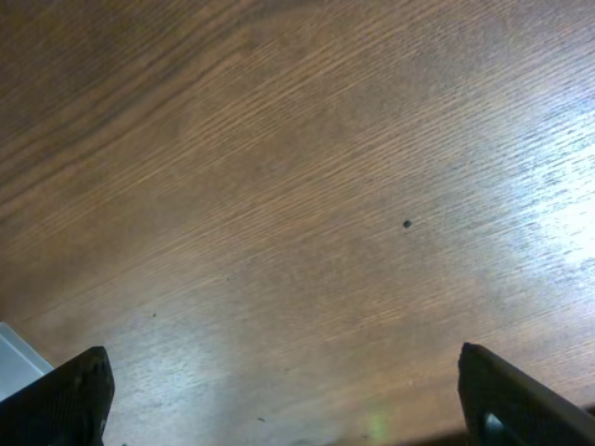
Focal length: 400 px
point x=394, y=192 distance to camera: 0.225 m
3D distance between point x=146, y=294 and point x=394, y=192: 0.173 m
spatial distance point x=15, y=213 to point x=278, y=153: 0.174 m
